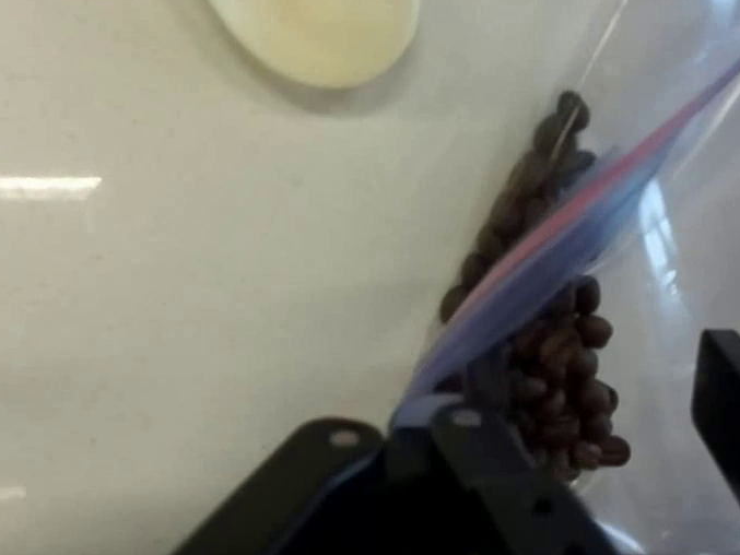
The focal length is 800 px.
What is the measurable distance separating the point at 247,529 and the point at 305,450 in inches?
0.71

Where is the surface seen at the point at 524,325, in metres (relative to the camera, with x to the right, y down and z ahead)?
(0.036, 0.011, 0.186)

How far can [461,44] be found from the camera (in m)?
0.18

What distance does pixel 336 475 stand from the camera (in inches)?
4.28

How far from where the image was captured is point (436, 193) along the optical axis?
0.613 ft

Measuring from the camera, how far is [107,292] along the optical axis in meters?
0.17

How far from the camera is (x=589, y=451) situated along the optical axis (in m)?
0.19

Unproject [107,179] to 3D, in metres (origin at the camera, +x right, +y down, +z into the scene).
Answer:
(-0.053, -0.020, 0.170)

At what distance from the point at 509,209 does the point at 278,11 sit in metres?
0.07

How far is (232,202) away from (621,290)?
101mm

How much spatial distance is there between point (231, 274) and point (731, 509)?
15.9cm

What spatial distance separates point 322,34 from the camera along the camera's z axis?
16.4 cm

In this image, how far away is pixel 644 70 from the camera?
0.19 meters

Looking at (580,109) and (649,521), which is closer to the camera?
(580,109)

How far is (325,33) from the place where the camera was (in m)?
0.16

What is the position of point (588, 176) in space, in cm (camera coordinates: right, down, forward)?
(5.3, -2.4, 18.9)

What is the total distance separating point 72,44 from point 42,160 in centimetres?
2.3

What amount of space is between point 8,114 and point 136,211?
0.03 metres

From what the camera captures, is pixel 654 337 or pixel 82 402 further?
pixel 654 337

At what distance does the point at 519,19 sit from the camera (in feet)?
0.60

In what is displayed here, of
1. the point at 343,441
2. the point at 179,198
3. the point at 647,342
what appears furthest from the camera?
the point at 647,342

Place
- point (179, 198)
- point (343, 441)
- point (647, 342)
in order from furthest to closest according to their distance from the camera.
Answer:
1. point (647, 342)
2. point (179, 198)
3. point (343, 441)
